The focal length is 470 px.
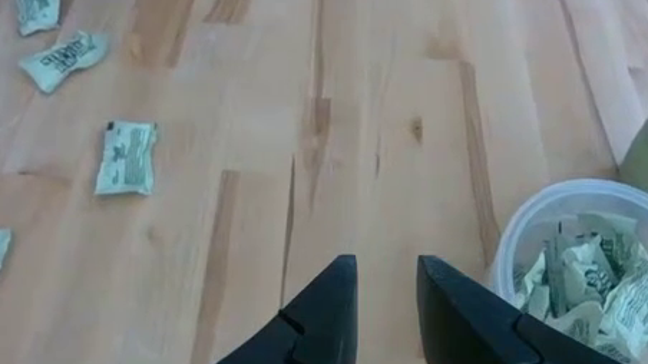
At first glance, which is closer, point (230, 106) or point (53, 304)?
point (53, 304)

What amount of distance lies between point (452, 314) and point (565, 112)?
12.29 inches

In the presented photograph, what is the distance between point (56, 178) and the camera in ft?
0.958

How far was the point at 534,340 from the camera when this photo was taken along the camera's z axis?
2.60 inches

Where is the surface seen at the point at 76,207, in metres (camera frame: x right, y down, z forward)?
(-0.145, 0.015, 0.284)

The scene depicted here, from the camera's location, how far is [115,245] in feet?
0.896

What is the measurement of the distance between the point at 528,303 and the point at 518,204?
0.396 ft

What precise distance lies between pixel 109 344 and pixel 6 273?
7.3 cm

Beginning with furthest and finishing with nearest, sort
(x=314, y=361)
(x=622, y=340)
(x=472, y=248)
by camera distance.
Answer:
(x=472, y=248), (x=622, y=340), (x=314, y=361)

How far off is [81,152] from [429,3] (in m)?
0.287

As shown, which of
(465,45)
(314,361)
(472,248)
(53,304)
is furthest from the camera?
(465,45)

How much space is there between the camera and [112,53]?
0.344m

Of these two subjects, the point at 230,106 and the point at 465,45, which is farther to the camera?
the point at 465,45

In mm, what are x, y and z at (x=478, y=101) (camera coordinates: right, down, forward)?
(115, -60, 342)

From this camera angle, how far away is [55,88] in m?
0.325

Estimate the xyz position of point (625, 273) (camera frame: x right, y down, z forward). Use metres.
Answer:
(0.135, 0.040, 0.197)

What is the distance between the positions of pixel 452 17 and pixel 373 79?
99 mm

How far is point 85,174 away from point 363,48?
0.696ft

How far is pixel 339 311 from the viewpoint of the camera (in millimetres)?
76

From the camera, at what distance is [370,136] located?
32.0 cm

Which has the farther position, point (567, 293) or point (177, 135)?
point (177, 135)

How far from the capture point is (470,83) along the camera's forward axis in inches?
13.75

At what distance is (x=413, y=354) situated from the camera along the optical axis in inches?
9.82
